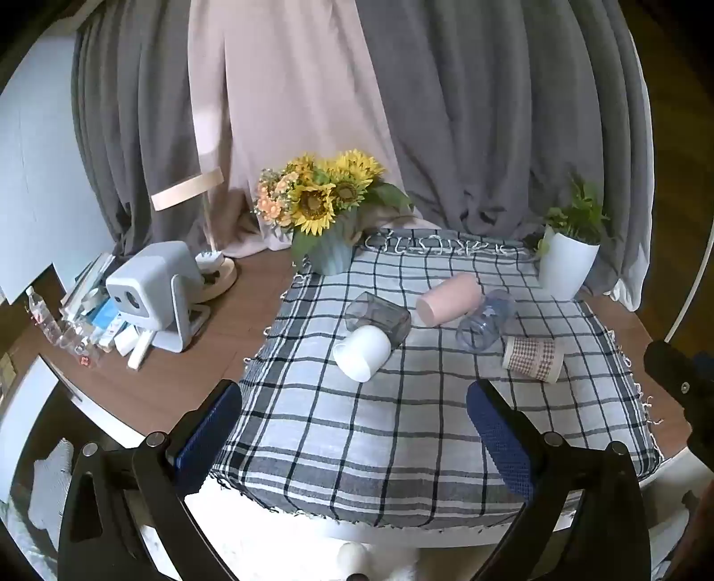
What depth would a depth sensor at the camera report for the brown houndstooth paper cup at (533,359)? 333 mm
quick q: the plain white cup at (364,353) farther from cam than the pink cylindrical cup at (449,298)? Reply YES or NO. NO
what is distance of the spot at pixel (205,455) to the camera 71 mm
